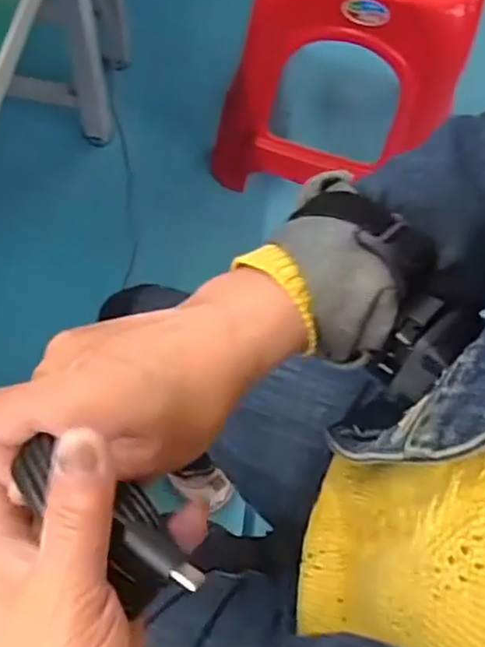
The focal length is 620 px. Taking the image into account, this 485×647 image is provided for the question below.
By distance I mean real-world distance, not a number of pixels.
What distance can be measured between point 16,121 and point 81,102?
0.479 feet

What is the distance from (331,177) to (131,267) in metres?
1.294

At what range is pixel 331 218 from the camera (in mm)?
282

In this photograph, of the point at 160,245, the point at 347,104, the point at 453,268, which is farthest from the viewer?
the point at 160,245

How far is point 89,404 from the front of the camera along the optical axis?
8.67 inches

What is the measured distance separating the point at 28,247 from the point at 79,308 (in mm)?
236

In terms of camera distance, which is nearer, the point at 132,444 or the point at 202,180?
the point at 132,444

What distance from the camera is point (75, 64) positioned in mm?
1197

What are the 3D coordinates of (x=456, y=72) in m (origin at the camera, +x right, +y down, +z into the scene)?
(0.338, -0.399, 0.971)

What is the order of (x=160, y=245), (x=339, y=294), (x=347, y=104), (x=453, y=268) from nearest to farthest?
(x=339, y=294), (x=453, y=268), (x=347, y=104), (x=160, y=245)

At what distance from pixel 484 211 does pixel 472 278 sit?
3.1 centimetres

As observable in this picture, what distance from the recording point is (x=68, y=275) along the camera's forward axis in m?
1.569

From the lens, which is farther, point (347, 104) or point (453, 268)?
point (347, 104)

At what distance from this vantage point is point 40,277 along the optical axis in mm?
1555

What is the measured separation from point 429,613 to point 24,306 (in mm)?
1525

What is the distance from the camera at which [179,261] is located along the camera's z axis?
155.2 centimetres

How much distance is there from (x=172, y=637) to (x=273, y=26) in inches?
37.87

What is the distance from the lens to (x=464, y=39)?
0.889 m

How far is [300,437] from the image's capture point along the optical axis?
18.88 inches

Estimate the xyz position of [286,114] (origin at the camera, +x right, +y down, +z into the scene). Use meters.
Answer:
(0.094, -0.450, 1.302)

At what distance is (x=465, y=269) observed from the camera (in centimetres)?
29.3

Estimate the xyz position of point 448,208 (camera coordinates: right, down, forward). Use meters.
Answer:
(0.092, -0.053, 0.284)

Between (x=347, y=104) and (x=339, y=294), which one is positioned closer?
(x=339, y=294)
